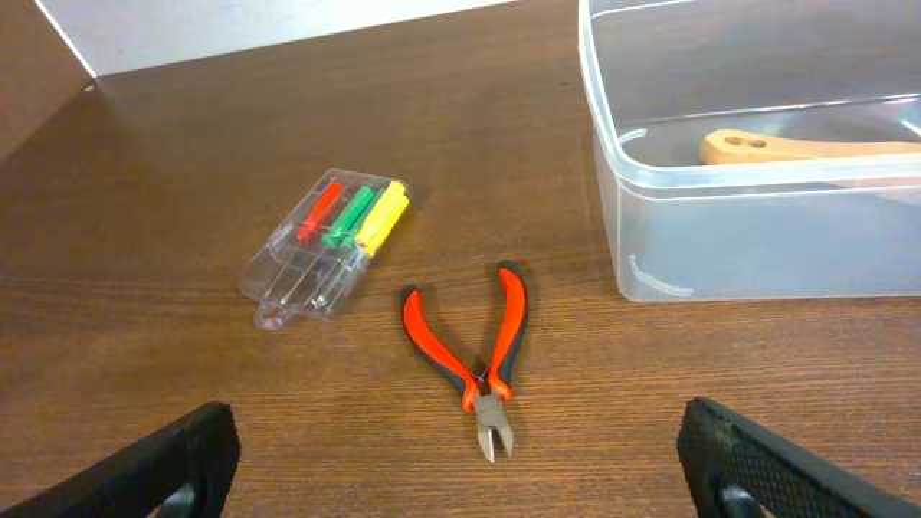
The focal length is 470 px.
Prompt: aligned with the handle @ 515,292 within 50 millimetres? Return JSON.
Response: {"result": false}

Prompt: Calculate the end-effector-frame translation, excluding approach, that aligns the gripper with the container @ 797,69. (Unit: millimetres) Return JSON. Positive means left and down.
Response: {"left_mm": -225, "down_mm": -51}

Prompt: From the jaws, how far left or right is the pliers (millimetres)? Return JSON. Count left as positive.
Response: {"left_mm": -9}

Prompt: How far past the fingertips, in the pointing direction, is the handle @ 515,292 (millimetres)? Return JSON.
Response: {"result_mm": 149}

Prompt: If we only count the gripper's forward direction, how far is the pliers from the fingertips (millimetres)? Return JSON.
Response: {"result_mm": 98}

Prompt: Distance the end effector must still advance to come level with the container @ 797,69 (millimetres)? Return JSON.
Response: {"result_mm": 263}

